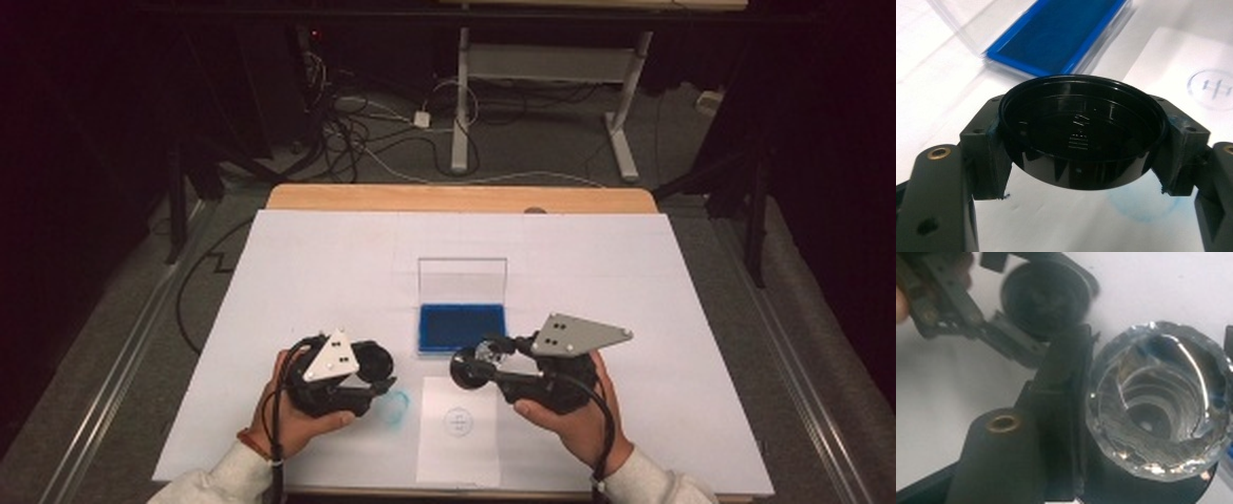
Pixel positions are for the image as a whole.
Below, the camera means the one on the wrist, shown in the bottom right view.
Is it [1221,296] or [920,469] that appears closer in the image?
[920,469]

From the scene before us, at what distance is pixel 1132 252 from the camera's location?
1.410ft

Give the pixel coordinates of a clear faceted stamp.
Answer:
(1160, 398)

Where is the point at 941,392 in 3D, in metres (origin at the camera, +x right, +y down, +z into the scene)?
(-0.090, 0.010, 0.319)

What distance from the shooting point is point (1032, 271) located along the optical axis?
0.241 m

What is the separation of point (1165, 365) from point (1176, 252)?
1.224ft

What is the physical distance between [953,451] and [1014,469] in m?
0.226

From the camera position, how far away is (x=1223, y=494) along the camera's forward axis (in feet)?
0.732

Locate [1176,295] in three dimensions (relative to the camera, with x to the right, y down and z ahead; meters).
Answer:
(0.106, -0.078, 0.364)

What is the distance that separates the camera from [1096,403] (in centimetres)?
8.5

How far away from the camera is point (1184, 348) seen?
0.083 m

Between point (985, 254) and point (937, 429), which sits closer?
point (985, 254)

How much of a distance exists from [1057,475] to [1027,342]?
151mm

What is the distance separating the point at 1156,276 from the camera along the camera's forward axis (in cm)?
39.0

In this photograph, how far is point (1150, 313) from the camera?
13.76 inches

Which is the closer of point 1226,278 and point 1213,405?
point 1213,405

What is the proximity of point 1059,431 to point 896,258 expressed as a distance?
0.605 feet

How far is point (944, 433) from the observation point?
0.290 metres
